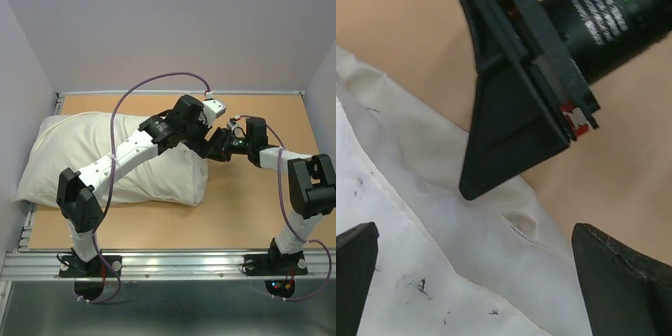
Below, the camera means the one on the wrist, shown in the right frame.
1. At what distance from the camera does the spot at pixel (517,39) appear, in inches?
7.2 inches
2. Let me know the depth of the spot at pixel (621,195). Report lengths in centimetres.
36.8 centimetres
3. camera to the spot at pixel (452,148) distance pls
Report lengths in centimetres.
35.6 centimetres
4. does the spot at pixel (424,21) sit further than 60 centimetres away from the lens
no
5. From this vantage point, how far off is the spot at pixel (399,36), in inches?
14.5 inches
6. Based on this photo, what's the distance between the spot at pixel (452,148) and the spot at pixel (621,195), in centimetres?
17.8 centimetres
